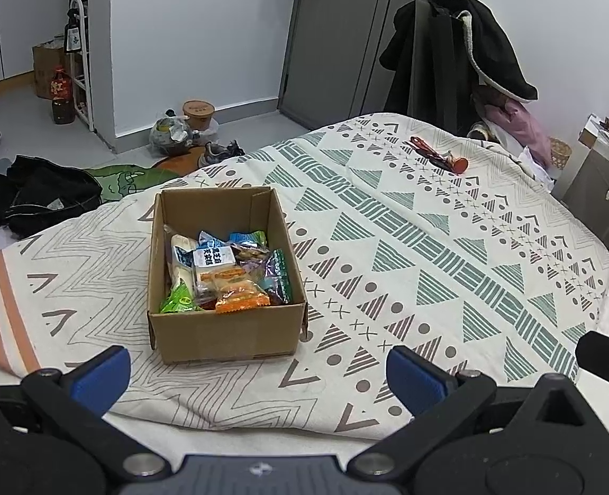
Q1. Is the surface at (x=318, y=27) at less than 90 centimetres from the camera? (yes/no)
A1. No

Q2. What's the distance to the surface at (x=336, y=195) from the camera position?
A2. 70.2 centimetres

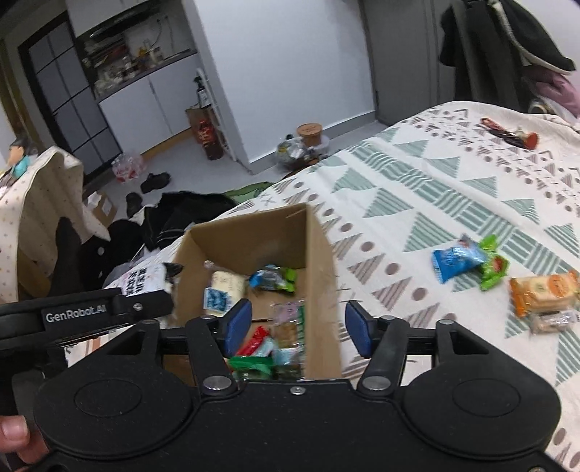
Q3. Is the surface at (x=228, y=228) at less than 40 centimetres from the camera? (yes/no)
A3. Yes

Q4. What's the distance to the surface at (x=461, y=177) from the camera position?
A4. 39.1 centimetres

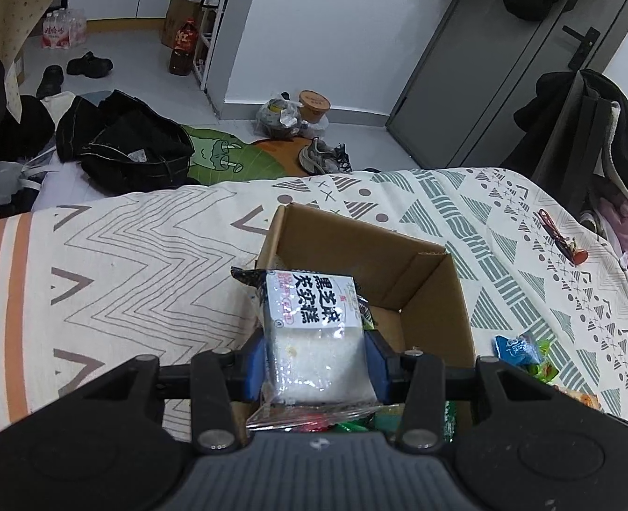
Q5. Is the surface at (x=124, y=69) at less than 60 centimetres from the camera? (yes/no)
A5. No

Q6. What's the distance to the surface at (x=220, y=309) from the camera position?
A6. 29.0 centimetres

